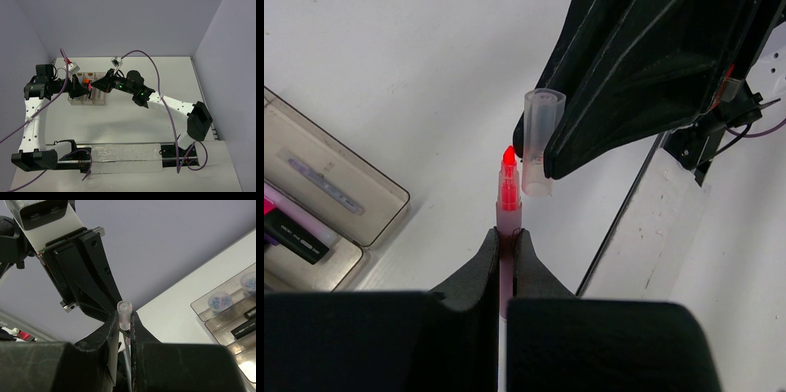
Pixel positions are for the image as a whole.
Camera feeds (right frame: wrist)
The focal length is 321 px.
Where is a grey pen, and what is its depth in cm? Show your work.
Position in the image: (323, 181)
Opposite edges: (280, 152), (362, 213)
Size in pixels = sqrt((362 - 280)**2 + (213 - 152)**2) = 102 px
Physical size ~ 12.3 cm
Depth = focal length * physical size / size in pixels = 321 * 12.3 / 102 = 38.7 cm
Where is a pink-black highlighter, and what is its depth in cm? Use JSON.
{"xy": [290, 231], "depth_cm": 34.9}
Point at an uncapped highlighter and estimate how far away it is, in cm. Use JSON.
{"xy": [509, 196], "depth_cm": 12.5}
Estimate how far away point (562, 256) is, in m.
0.477
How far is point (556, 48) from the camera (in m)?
0.114
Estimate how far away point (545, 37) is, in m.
0.564
